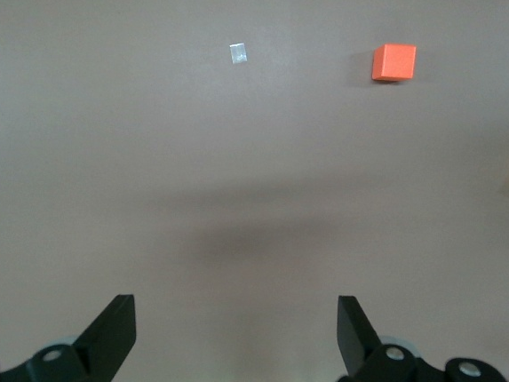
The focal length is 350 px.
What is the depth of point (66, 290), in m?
0.638
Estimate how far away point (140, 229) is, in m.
0.618
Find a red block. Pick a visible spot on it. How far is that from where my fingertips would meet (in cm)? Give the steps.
Where the fingertips would meet: at (237, 302), depth ~ 16.4 cm
Red block: at (393, 58), depth ~ 52.0 cm
Forward = object depth - fingertip depth = 52.0 - 16.4 = 35.6 cm
Right of the fingertips ~ 21.5 cm
Down from the fingertips ~ -23.6 cm
Distance = sqrt(forward**2 + right**2 + down**2) = sqrt(35.6**2 + 21.5**2 + (-23.6)**2) = 47.8 cm
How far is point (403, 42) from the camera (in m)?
0.563
